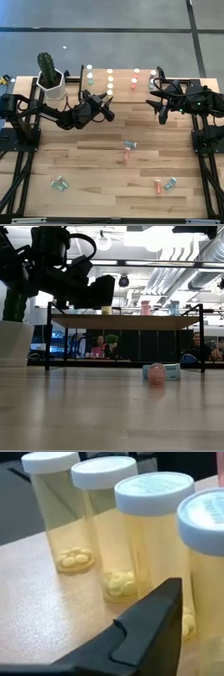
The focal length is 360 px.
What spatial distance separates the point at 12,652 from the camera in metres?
0.15

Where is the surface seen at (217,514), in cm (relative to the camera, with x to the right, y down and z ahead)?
(2.4, -1.1, 7.9)

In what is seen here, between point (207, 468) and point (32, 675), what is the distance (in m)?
3.47

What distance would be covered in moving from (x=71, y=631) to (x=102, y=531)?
0.141ft

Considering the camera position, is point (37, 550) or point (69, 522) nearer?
point (69, 522)

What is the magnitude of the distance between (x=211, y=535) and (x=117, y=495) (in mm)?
43

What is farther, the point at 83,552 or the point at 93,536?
the point at 83,552

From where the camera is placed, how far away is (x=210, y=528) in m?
0.07

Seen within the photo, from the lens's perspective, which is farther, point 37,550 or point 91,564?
point 37,550

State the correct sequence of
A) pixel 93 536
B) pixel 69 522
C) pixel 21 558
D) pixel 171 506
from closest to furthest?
pixel 171 506, pixel 93 536, pixel 69 522, pixel 21 558

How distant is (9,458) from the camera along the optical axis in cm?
429.9

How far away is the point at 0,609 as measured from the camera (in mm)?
181

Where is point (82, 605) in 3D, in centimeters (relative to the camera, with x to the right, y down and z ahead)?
(-1.2, 1.9, 17.1)

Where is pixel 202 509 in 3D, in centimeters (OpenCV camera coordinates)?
(2.2, -1.3, 8.3)

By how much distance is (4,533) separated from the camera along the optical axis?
2806mm

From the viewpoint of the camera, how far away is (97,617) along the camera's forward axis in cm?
16.1

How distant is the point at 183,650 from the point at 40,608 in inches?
2.87

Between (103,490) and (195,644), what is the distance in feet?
0.22

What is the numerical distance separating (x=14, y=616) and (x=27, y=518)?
295.1 cm

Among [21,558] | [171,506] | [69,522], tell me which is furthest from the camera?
[21,558]

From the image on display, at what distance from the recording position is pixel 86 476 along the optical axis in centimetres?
13.8

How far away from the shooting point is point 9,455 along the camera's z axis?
4288mm

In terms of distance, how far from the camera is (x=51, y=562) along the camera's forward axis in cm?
21.3
